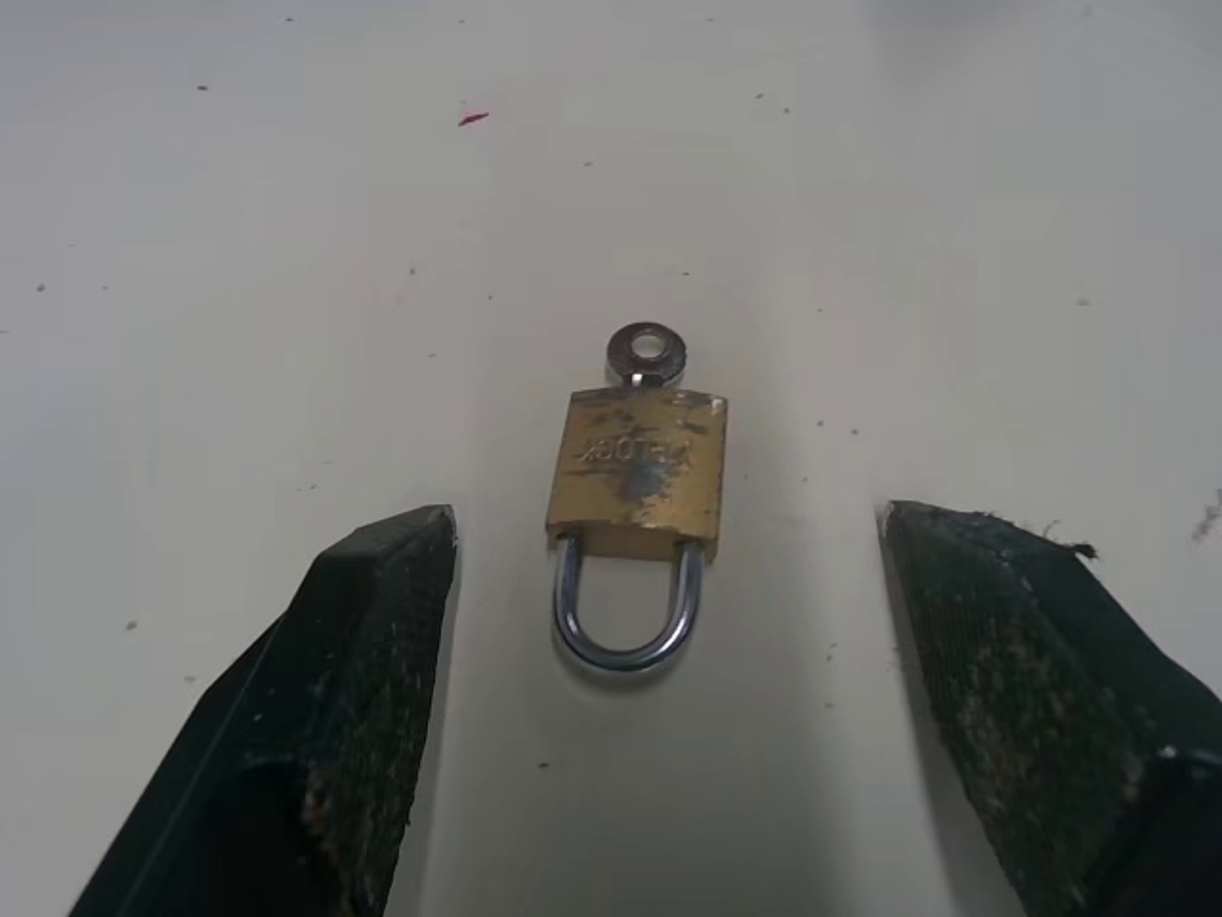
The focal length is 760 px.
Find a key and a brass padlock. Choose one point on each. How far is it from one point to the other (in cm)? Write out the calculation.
Key: at (646, 354), depth ~ 11.8 cm
Brass padlock: at (634, 478), depth ~ 10.0 cm
Difference in the image plane ~ 1.9 cm
Depth difference = 11.8 - 10.0 = 1.8 cm
Distance = sqrt(difference in the image plane**2 + depth difference**2) = sqrt(1.9**2 + 1.8**2) = 2.6 cm
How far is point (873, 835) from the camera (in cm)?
8.6
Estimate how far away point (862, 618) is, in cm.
9.9
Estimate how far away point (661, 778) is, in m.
0.092
